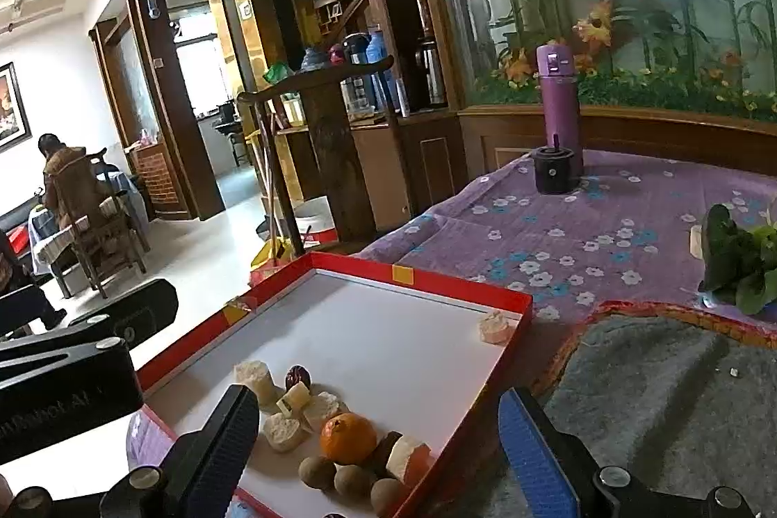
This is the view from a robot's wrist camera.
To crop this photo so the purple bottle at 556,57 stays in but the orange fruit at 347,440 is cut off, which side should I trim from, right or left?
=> left
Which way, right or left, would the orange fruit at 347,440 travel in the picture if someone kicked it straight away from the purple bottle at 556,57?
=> left
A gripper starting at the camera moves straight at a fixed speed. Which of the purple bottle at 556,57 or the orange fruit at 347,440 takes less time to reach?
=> the orange fruit
